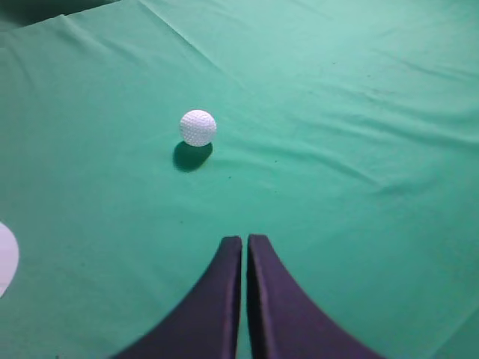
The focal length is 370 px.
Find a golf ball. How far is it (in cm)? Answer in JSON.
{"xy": [197, 125], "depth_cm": 38.0}
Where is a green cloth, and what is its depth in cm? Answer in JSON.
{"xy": [341, 101], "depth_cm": 45.7}
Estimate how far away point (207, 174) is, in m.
0.38
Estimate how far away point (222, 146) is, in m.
0.41
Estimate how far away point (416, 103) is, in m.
0.45
